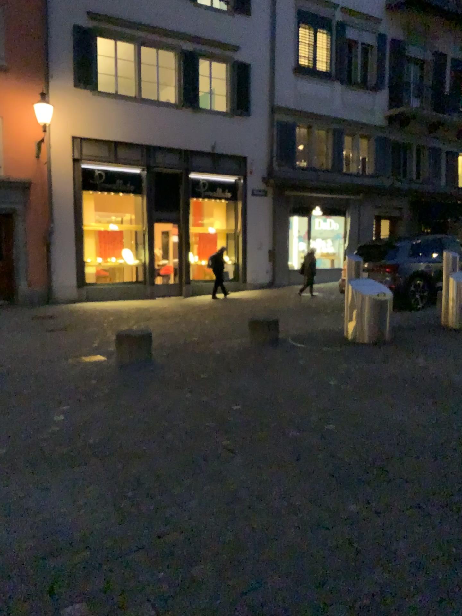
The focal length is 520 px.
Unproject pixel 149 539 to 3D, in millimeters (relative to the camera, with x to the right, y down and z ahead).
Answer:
(-382, 1125, 2438)

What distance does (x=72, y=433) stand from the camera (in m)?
4.03

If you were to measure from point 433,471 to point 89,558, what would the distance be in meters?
2.04

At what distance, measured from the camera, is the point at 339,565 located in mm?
2189

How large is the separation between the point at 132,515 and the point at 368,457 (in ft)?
5.17

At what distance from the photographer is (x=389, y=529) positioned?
2469mm

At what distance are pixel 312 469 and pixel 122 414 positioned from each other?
1.97 metres

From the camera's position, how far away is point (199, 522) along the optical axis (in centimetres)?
258

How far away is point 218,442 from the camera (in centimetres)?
376

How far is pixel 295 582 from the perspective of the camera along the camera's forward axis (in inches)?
81.9

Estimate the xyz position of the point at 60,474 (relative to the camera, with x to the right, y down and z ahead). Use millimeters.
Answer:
(-1066, 1084, 3234)

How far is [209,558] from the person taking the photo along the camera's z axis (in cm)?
227

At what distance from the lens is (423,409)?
431 cm

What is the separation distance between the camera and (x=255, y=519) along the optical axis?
2.59m

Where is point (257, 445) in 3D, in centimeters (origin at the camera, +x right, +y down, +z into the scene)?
(20, 103, 368)
